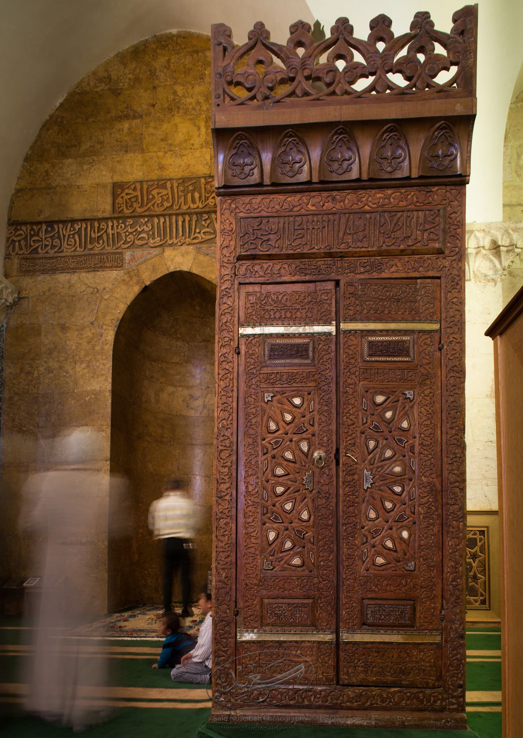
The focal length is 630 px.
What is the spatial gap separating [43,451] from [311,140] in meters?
4.70

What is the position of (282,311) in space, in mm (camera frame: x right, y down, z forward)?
(114, -315, 3479)

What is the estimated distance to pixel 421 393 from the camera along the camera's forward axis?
3.36 m

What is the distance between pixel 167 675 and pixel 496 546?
3353mm

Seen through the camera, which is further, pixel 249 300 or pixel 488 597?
pixel 488 597

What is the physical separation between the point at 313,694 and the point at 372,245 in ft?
7.71

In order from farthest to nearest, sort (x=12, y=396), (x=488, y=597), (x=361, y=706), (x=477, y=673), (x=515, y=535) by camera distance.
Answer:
(x=12, y=396) > (x=488, y=597) > (x=477, y=673) > (x=361, y=706) > (x=515, y=535)

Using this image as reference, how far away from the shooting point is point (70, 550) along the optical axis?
6191mm

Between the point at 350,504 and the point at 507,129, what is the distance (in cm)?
527

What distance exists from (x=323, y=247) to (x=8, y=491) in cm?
487

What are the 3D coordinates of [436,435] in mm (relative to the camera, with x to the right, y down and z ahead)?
(919, 348, 3328)

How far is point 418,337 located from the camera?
11.1 feet

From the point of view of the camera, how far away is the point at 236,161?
3525 millimetres

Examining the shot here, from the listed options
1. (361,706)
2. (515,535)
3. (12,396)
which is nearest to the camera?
(515,535)

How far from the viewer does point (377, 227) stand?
3451 mm

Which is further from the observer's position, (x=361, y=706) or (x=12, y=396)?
(x=12, y=396)

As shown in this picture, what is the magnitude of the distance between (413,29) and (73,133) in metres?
4.84

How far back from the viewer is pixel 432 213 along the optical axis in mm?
3424

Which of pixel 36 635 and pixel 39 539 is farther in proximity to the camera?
pixel 39 539

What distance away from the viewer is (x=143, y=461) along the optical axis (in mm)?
7477

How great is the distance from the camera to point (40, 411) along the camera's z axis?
22.4 feet

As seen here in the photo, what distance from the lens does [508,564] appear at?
1.77 meters

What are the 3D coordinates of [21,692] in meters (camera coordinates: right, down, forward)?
(-1.39, 1.87, 3.66)
